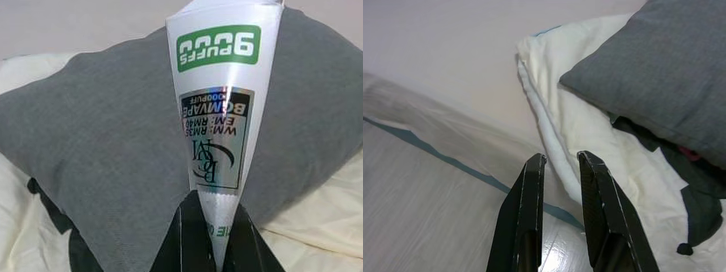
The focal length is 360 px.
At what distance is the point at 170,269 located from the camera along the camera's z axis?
70 mm

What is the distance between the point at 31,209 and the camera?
0.34m

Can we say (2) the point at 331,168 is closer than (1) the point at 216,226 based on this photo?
No

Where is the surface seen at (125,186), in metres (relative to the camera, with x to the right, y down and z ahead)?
(-0.038, 0.034, 0.244)

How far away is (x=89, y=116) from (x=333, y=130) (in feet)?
0.68

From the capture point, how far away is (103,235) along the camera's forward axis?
23.5cm

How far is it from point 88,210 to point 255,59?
20.1 centimetres

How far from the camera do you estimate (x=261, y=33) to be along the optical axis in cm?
7.7

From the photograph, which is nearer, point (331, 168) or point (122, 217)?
point (122, 217)

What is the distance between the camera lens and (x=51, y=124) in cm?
29.5

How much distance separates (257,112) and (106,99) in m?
0.24

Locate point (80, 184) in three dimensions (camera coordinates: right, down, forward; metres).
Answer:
(-0.074, 0.035, 0.258)

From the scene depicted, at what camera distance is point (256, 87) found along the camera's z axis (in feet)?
0.25

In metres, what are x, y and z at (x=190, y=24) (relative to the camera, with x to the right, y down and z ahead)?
(0.002, -0.025, 0.082)

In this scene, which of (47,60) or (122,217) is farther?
(47,60)

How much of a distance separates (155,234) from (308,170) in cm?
13.8

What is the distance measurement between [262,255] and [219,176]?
1.9cm

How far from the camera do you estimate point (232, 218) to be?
77 mm

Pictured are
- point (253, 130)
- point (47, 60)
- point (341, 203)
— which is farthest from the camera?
point (47, 60)

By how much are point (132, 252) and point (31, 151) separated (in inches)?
5.21

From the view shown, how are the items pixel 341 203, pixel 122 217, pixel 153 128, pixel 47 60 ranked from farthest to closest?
pixel 47 60
pixel 341 203
pixel 153 128
pixel 122 217

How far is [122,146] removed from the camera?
0.27m

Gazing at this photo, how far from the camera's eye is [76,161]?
0.27 meters
